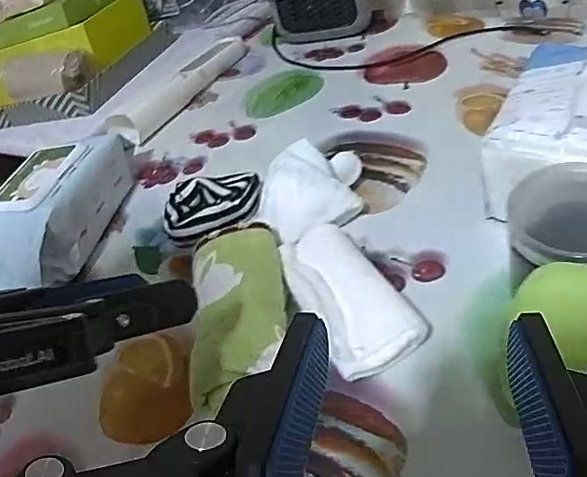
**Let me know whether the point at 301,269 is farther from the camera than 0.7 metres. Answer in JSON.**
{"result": false}

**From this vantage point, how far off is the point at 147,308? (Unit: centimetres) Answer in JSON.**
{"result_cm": 21.4}

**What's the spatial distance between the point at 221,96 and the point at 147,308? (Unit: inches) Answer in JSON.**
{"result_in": 15.9}

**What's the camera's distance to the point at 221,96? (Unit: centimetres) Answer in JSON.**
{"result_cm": 57.7}

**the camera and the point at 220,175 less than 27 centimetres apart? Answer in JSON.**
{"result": false}

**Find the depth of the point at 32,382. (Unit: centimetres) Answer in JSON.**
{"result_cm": 15.8}

